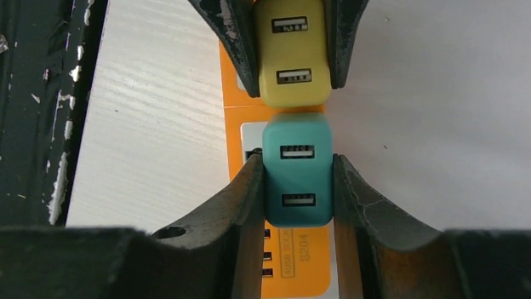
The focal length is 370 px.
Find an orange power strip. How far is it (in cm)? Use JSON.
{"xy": [296, 248], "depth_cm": 18.6}
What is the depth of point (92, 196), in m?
0.222
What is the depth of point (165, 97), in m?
0.210
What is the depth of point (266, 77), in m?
0.129
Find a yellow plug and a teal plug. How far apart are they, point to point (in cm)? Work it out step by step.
Yellow plug: at (294, 73), depth ≈ 12.9 cm
Teal plug: at (296, 133), depth ≈ 13.3 cm
Offset across the image ≈ 2.1 cm
Depth offset = 13.3 - 12.9 = 0.4 cm
Distance = sqrt(offset across the image^2 + depth offset^2) = sqrt(2.1^2 + 0.4^2) = 2.1 cm
